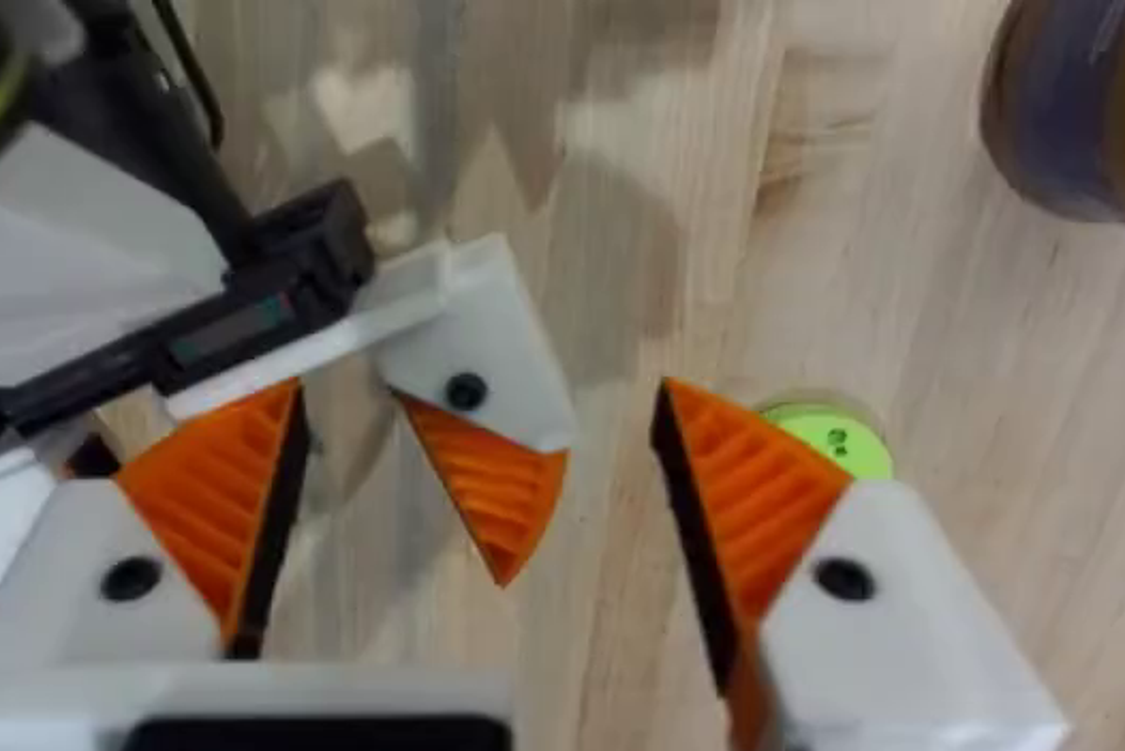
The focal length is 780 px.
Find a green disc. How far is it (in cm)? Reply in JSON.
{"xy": [837, 435], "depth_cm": 38.9}
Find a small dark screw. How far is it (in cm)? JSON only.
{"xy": [848, 570], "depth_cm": 11.3}
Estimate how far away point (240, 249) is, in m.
0.193
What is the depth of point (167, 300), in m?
0.166
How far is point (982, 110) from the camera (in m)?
0.342
